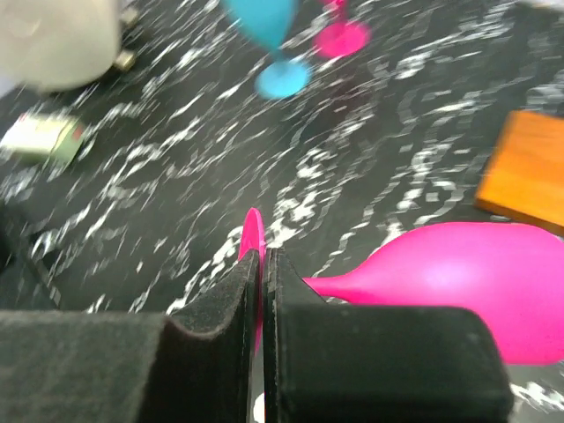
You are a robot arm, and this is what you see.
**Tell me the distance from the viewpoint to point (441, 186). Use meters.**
around 0.367 meters

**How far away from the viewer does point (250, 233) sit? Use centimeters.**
around 17.2 centimeters

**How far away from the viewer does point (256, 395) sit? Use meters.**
around 0.313 meters

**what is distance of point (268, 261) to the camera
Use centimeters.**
around 13.1 centimeters

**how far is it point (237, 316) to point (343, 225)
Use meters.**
around 0.307 meters

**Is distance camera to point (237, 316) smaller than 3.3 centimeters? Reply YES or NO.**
NO

